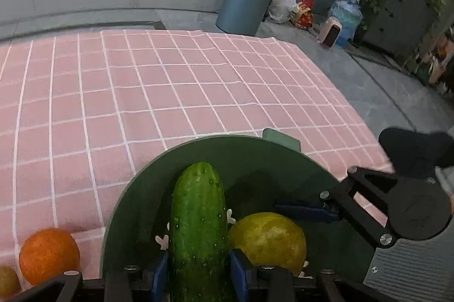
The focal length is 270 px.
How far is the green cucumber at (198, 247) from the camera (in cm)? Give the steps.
True span ≈ 3.3 cm
Endpoints: (169, 250), (228, 245)
Span in pixels = √((228 − 169)² + (250 − 245)²) = 59 px
Distance = focal length × true span / span in pixels = 270 × 3.3 / 59 = 15.1 cm
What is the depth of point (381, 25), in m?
1.859
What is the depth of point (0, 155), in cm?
22.1
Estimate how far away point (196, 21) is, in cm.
137.7
